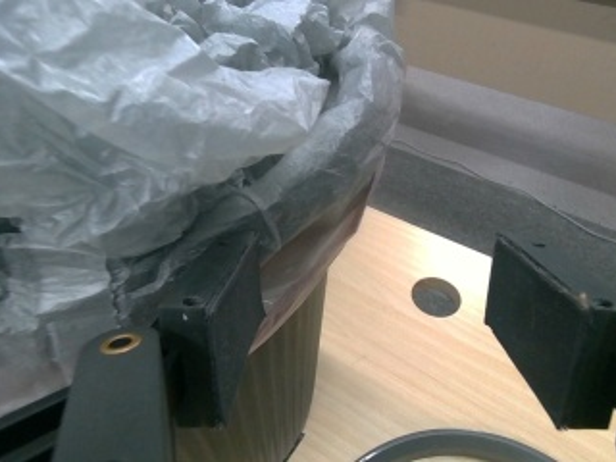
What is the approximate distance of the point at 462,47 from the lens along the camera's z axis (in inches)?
56.26

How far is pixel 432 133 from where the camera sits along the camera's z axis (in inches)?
72.09

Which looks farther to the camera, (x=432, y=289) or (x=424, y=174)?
(x=424, y=174)

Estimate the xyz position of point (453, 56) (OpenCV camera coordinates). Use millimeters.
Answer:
(524, -627, 1468)

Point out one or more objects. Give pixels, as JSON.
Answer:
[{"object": "bin wall", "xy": [301, 326]}]

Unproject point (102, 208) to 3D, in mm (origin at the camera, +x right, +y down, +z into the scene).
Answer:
(-40, -4, 85)

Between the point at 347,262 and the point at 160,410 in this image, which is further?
the point at 347,262

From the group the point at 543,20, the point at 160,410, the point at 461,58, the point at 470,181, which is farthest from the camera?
the point at 470,181

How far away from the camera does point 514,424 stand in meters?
0.323

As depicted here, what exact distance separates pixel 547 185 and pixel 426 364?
4.919 feet

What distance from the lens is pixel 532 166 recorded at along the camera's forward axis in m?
1.662

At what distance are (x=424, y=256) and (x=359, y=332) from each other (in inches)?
4.85

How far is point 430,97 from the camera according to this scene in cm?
207.8

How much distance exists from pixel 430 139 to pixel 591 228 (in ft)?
2.374

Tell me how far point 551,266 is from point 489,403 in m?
0.307

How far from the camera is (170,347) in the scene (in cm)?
7.1

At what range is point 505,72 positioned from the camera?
4.569 ft

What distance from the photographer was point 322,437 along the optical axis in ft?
1.051
